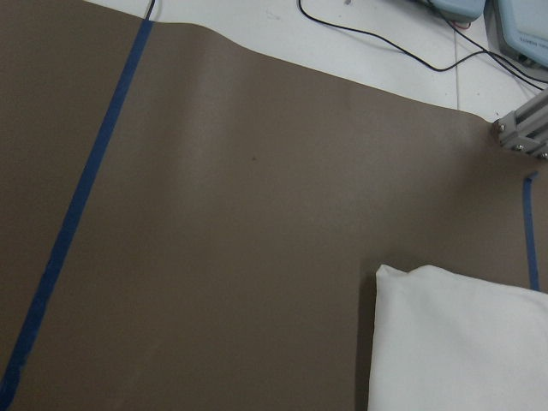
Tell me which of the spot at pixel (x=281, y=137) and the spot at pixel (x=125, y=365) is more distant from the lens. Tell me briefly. the spot at pixel (x=281, y=137)
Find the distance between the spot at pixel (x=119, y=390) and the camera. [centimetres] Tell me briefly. Close to 25.3 centimetres.
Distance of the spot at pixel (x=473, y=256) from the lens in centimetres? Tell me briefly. The depth is 35.7 centimetres.
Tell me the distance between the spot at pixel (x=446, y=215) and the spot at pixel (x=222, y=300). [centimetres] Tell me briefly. About 21.9 centimetres, straight-line.
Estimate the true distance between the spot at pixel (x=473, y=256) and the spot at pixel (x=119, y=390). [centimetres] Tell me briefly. Around 30.6 centimetres.
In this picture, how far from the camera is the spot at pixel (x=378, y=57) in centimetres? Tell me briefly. It's about 56.4 centimetres away.
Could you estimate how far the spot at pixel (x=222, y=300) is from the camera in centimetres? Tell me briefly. It's about 29.0 centimetres away.
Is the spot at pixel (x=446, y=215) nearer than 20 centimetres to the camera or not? No
